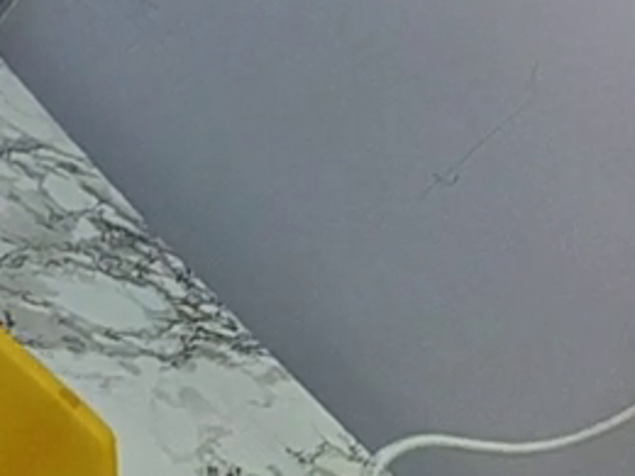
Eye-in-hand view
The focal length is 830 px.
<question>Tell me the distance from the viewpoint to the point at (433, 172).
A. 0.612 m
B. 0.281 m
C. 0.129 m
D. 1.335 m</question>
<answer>A. 0.612 m</answer>
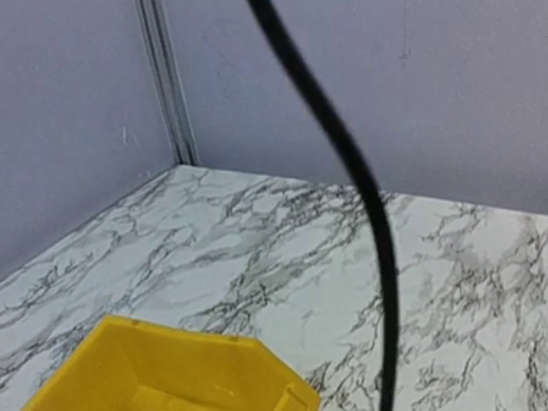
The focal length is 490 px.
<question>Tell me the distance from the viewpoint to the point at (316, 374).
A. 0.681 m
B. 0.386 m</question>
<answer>B. 0.386 m</answer>
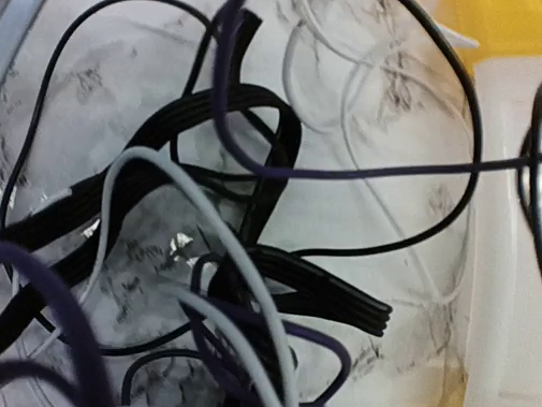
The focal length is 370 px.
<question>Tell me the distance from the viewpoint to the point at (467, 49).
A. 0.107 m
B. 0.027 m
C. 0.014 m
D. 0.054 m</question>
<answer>A. 0.107 m</answer>
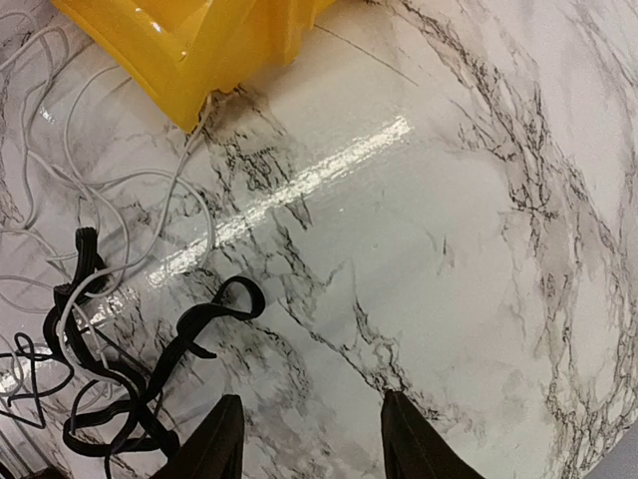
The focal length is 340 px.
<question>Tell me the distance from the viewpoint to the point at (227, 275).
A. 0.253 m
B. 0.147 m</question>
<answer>B. 0.147 m</answer>
